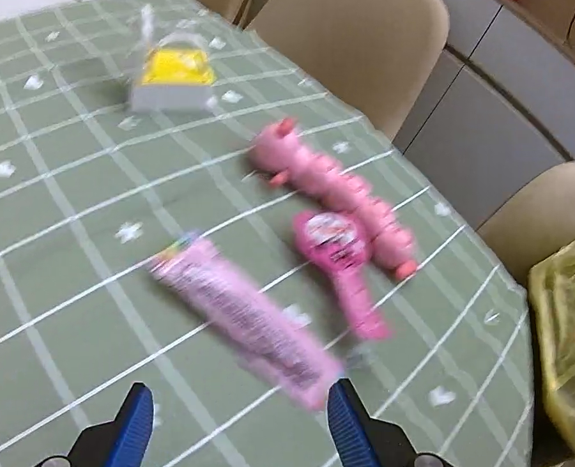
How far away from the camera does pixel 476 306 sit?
0.284 m

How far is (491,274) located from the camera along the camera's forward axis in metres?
0.318

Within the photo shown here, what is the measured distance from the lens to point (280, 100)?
1.175 ft

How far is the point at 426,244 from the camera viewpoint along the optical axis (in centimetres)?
30.4

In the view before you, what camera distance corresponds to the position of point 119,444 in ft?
0.245

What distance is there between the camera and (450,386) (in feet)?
0.752

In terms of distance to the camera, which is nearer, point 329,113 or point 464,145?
point 329,113

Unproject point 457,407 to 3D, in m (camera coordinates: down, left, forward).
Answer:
(0.108, -0.115, 0.221)

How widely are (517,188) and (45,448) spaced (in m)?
1.038

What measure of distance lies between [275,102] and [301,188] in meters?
0.119

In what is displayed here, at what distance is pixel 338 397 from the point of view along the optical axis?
105mm

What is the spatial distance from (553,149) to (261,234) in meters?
0.863

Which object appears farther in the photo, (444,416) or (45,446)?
(444,416)

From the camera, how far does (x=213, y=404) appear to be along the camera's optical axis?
0.568 ft

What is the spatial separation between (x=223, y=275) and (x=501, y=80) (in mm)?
900

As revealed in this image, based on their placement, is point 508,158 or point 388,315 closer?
point 388,315

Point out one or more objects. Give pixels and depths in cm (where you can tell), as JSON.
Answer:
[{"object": "pink wrapper", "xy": [242, 323], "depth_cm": 19.6}, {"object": "pink toy mirror", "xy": [334, 259]}, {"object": "pink caterpillar toy", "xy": [324, 183], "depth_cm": 27.1}]

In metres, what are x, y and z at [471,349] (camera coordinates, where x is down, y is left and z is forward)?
(0.078, -0.137, 0.255)
